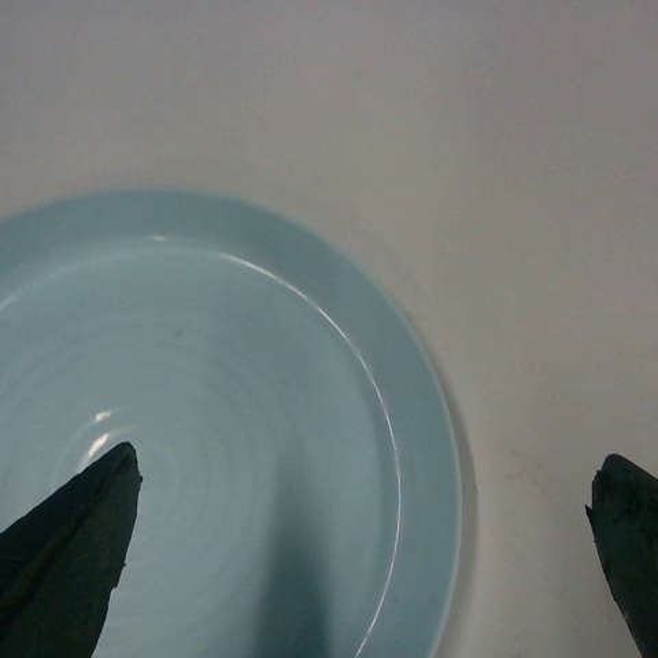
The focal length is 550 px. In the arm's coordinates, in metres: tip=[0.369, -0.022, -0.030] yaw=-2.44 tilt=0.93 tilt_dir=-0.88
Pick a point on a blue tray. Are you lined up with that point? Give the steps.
Blue tray: pixel (184, 425)
Spot straight below the gripper: (344, 504)
Error right in the picture: about -0.048 m
Error up in the picture: about 0.022 m
Picture right, in the arm's axes = (cos(yaw), sin(yaw)) = (cos(-2.44), sin(-2.44)) = (-0.764, -0.645)
Picture up, in the arm's axes = (-sin(yaw), cos(yaw)) = (0.645, -0.764)
Move = error right * picture right + error up * picture up = -0.048 * (-0.764, -0.645) + 0.022 * (0.645, -0.764) = (0.051, 0.014) m
Goal = tip + move = (0.369, -0.022) + (0.051, 0.014) = (0.420, -0.008) m
Length of the move = sqrt(0.051^2 + 0.014^2) = 0.053 m
Lined up (within 0.02 m)? 0.053 >= 0.02, so no
